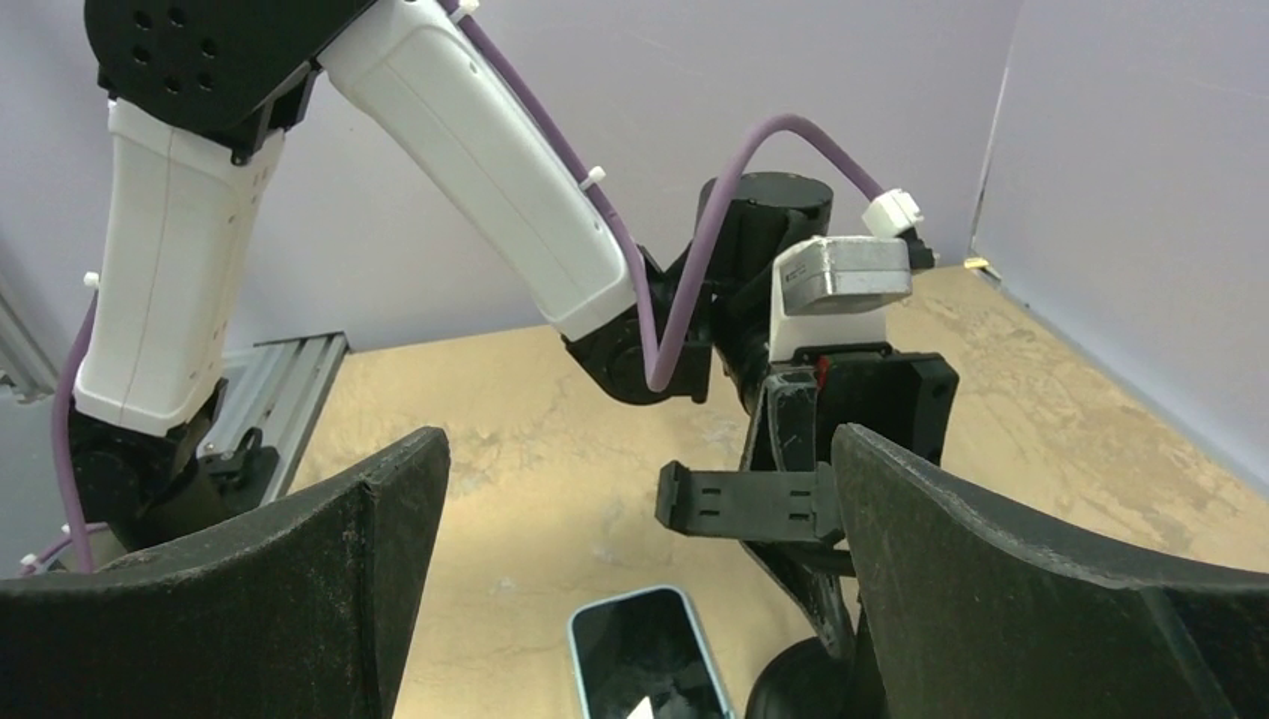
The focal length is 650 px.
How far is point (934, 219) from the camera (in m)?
0.751
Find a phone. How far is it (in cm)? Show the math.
Position in the image: (645, 673)
Edges: (578, 681), (706, 649)
Size in pixels = √((706 − 578)² + (681 − 649)²) = 132 px
Physical size ≈ 7.5 cm
Distance from the camera = focal length × physical size ÷ size in pixels = 650 × 7.5 ÷ 132 = 36.9 cm
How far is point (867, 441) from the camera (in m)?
0.129
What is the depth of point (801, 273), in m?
0.268
